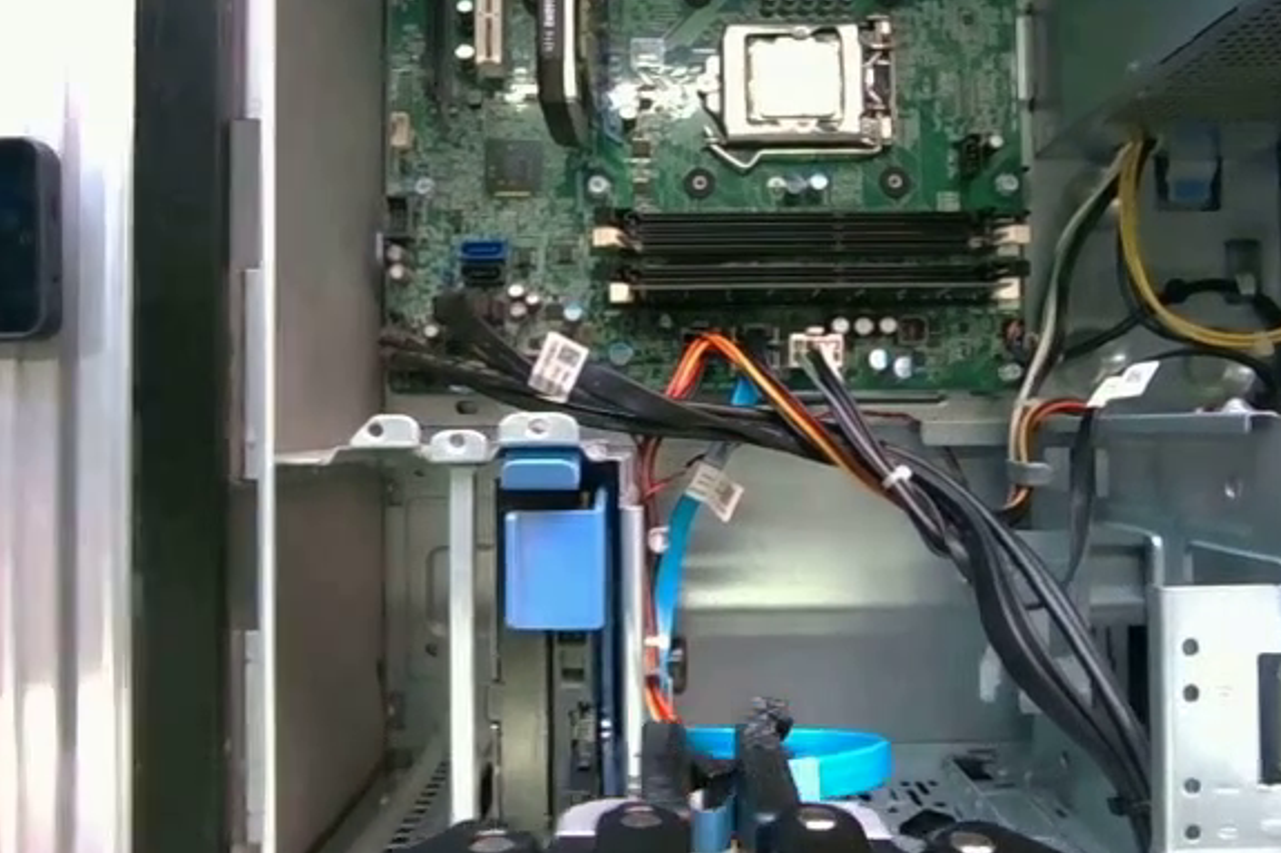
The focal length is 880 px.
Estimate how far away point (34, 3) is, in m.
0.353
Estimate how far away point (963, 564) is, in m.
0.269
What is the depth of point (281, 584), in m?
0.244
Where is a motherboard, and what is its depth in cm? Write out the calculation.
Pixel: (794, 136)
Edges: (388, 130), (1021, 130)
Apparent span = 1021 - 388 = 633 px
True span ≈ 24.3 cm
Depth = focal length · true span / apparent span = 880 · 24.3 / 633 = 33.8 cm
